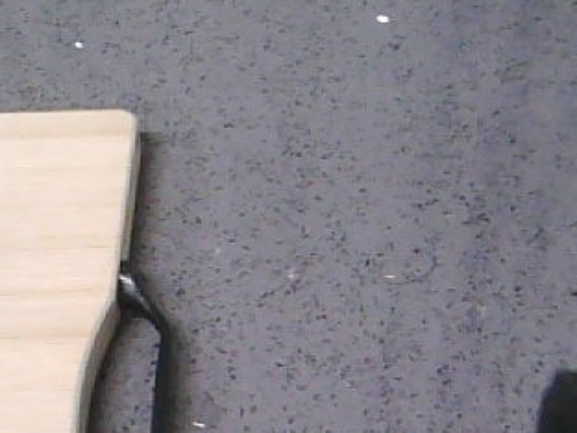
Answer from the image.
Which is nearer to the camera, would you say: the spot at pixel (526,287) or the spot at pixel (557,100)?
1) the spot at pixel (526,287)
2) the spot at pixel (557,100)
1) the spot at pixel (526,287)
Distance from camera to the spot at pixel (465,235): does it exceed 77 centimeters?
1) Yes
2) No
2) No
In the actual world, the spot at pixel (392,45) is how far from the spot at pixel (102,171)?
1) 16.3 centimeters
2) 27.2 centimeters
1) 16.3 centimeters
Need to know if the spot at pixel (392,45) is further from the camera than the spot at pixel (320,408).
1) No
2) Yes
2) Yes
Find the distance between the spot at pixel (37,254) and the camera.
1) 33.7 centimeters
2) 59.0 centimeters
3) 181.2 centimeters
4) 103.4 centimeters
1) 33.7 centimeters
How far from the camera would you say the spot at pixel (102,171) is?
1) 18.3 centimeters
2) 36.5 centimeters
2) 36.5 centimeters
